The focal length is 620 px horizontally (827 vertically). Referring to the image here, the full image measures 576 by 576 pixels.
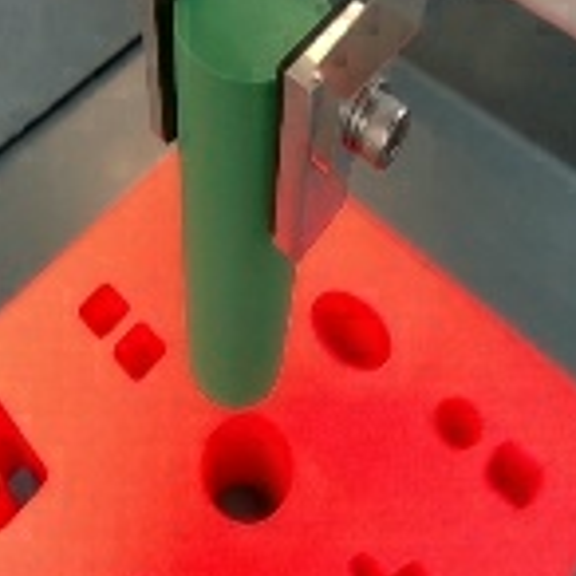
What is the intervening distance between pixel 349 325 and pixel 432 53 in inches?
8.08

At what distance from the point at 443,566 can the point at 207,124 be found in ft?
0.538

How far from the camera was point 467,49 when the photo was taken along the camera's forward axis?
1.366 feet

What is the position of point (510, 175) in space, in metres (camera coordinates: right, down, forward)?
(0.136, -0.052, 0.400)

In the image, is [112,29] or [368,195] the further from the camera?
[112,29]

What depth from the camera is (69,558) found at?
218 mm

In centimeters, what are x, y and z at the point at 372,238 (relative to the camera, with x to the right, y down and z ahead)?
(3.9, -1.8, 30.1)

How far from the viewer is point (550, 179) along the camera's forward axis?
401 millimetres

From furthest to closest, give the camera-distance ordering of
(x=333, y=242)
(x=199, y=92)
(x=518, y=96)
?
(x=518, y=96), (x=333, y=242), (x=199, y=92)

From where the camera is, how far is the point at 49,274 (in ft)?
0.909

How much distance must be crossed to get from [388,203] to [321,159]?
0.897 ft

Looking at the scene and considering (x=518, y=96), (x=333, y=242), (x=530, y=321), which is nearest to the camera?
(x=333, y=242)

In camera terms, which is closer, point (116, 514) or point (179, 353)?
point (116, 514)

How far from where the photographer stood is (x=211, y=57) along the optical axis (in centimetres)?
11.6

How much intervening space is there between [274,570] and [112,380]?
8.9 cm

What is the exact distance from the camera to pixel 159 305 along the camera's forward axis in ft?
0.897

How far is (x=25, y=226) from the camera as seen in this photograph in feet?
1.161

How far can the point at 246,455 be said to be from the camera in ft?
0.862

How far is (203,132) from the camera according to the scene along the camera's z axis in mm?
124

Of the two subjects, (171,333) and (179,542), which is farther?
(171,333)

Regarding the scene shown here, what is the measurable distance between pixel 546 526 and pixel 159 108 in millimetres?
188

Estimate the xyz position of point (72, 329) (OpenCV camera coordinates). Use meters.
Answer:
(-0.096, 0.014, 0.264)

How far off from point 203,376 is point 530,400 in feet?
0.495
